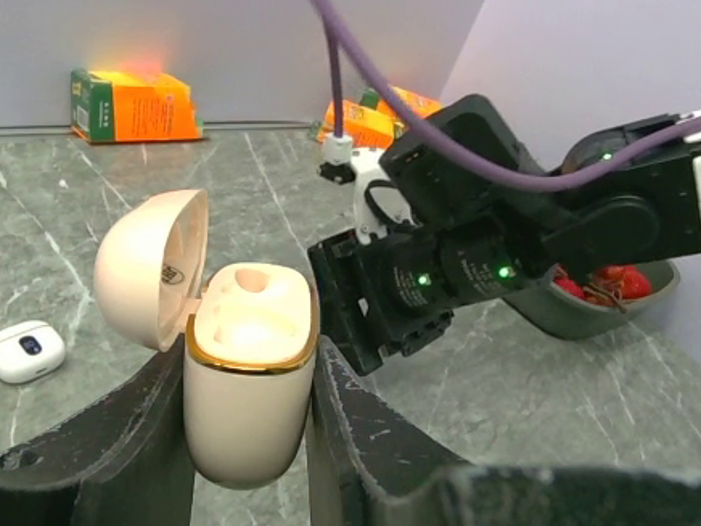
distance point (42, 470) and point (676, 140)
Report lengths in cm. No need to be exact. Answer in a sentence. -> distance from point (42, 470) to point (676, 140) is roughly 35 cm
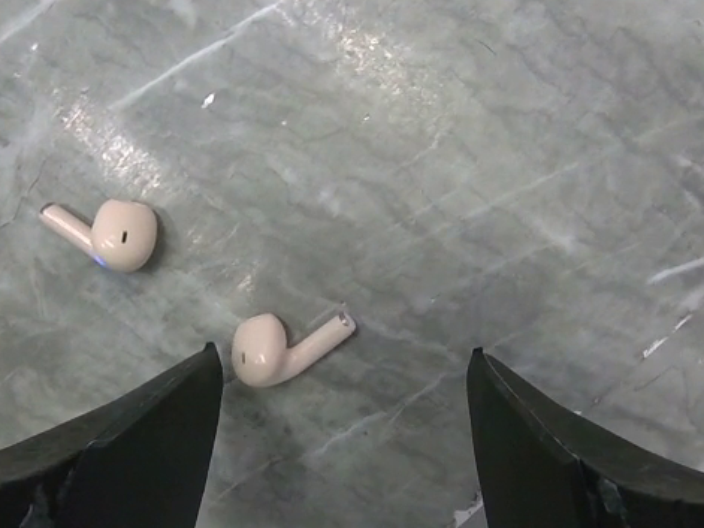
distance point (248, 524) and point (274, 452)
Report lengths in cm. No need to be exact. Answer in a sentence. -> distance from point (248, 524) to point (274, 452) is roughly 2 cm
